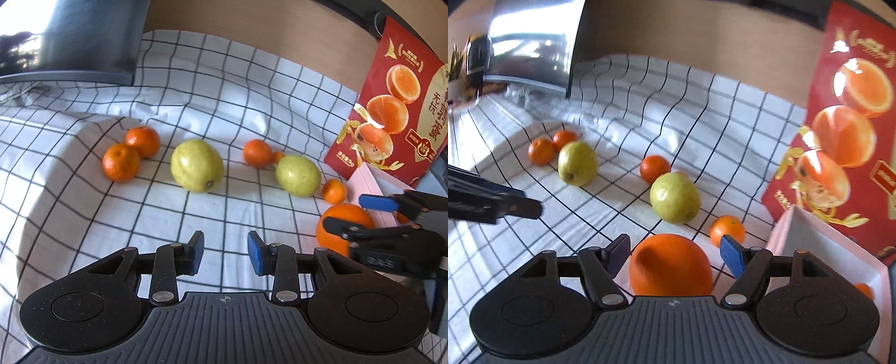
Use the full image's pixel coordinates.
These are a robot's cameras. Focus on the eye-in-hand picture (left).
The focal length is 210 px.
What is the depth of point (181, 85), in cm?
32.3
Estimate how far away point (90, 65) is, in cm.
21.3
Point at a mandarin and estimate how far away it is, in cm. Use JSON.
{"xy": [257, 153], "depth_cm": 30.5}
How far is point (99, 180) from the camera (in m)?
0.217
